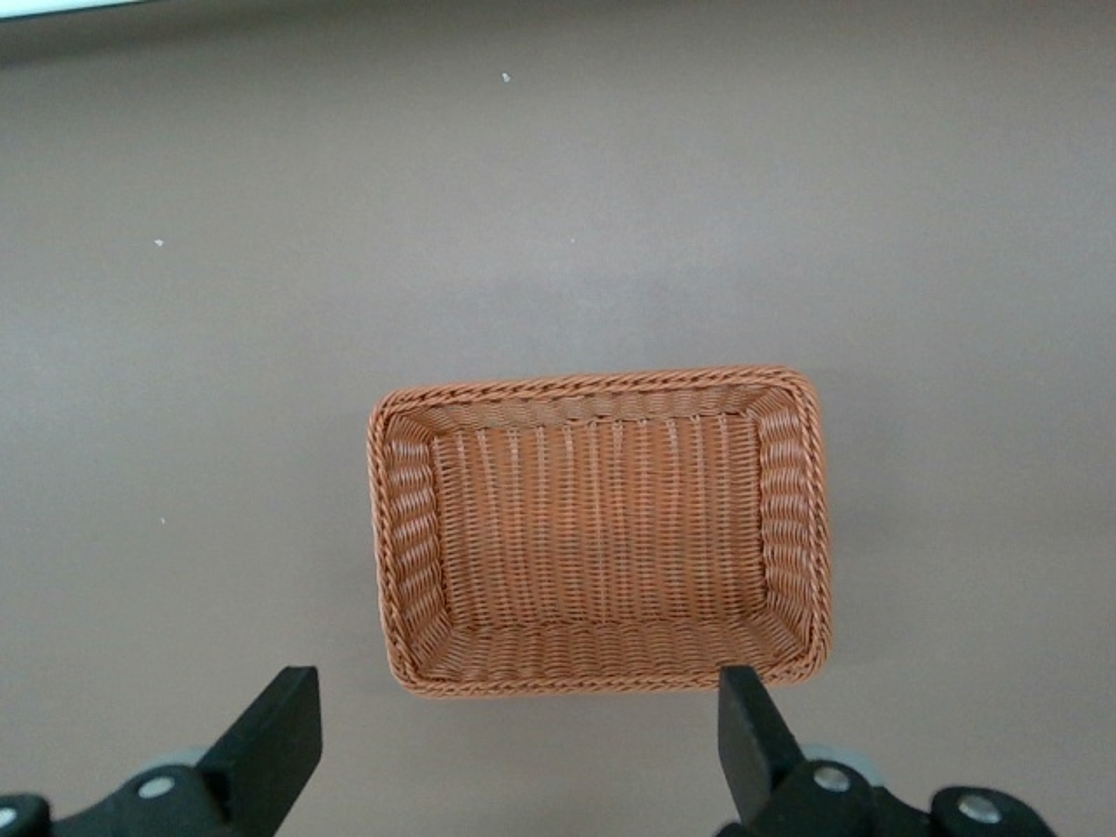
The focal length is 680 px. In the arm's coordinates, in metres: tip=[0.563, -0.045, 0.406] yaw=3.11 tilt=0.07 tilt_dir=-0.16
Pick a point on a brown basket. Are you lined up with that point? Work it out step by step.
Brown basket: at (593, 391)
Spot straight below the gripper: (585, 460)
Gap right in the picture ≈ 0.010 m
Gap up in the picture ≈ 0.059 m
Picture right, in the arm's axes = (cos(yaw), sin(yaw)) = (cos(3.11), sin(3.11)) = (-1.000, 0.032)
Picture up, in the arm's axes = (-sin(yaw), cos(yaw)) = (-0.032, -1.000)
Move = gap right × picture right + gap up × picture up = 0.010 × (-1.000, 0.032) + 0.059 × (-0.032, -1.000) = (-0.012, -0.059) m
Goal = tip + move = (0.563, -0.045) + (-0.012, -0.059) = (0.551, -0.104) m
Distance to move = √((-0.012)² + (-0.059)²) = 0.060 m
Lined up (within 0.02 m)? 0.060 ≥ 0.02, so no
